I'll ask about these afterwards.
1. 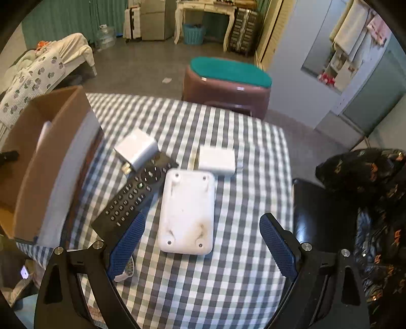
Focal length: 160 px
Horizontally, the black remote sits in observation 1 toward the left.
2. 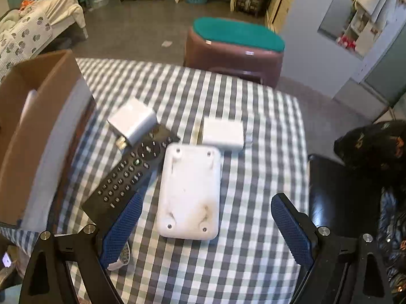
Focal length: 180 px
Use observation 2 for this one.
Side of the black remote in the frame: left.
